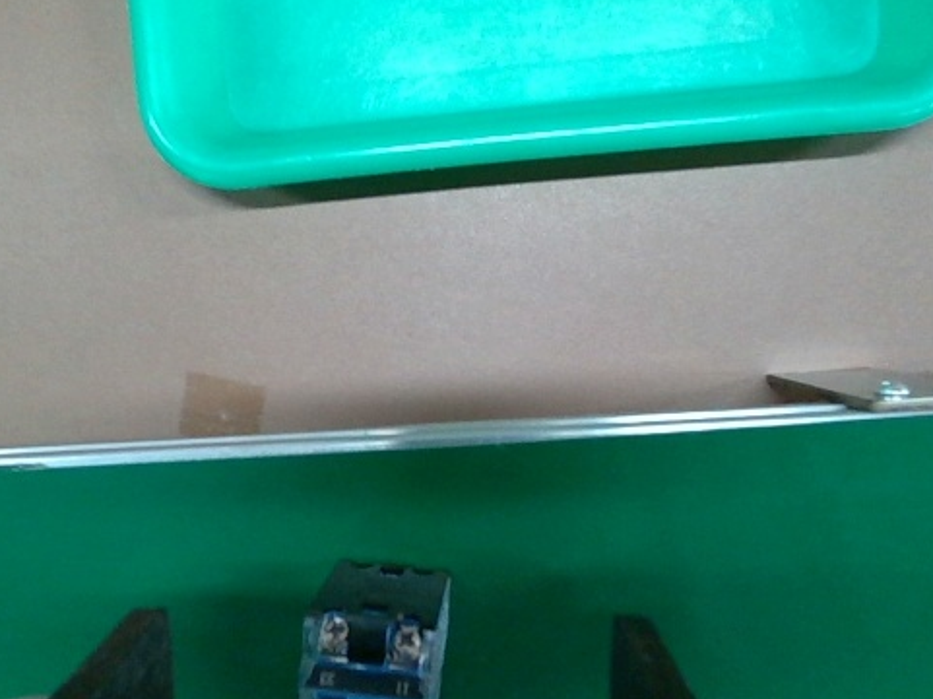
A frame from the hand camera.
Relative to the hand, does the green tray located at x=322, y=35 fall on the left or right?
left
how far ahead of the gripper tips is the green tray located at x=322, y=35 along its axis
approximately 0.105 m
